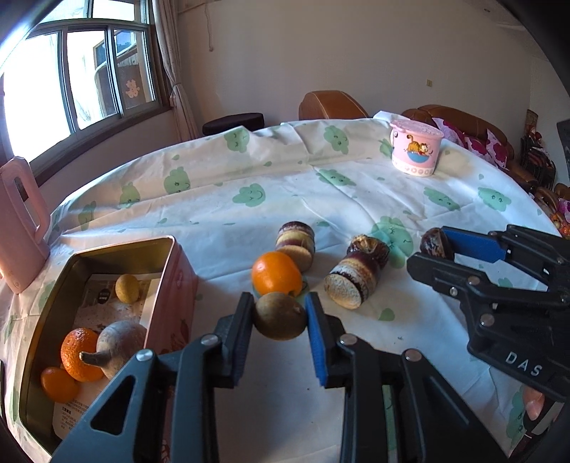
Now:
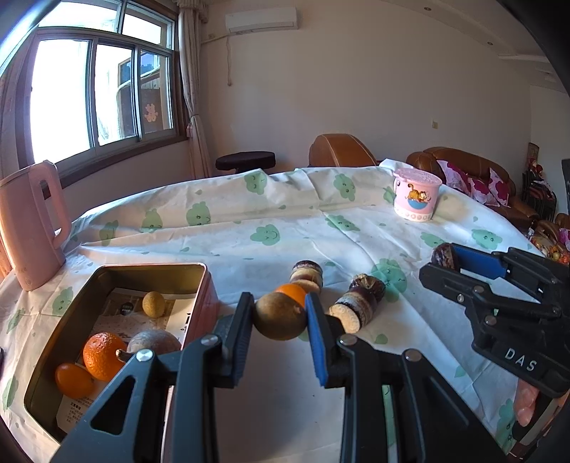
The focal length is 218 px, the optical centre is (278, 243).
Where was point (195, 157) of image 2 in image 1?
[181, 126]
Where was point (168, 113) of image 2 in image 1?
[149, 86]
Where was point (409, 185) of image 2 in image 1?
[408, 136]
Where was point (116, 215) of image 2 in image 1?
[93, 195]
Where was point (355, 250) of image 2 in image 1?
[352, 207]
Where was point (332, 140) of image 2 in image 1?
[322, 97]
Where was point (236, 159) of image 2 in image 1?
[223, 123]
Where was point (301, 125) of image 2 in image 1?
[289, 84]
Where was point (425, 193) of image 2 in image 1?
[426, 146]
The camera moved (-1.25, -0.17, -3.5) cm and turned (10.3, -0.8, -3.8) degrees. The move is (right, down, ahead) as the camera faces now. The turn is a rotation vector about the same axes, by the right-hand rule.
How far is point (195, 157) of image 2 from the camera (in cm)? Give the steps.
In image 1: (181, 126)
Lens distortion: too large to triangulate
Estimated depth ≈ 204.5 cm
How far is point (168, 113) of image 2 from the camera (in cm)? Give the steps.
In image 1: (149, 86)
Lens distortion: too large to triangulate
Estimated depth ≈ 169.9 cm
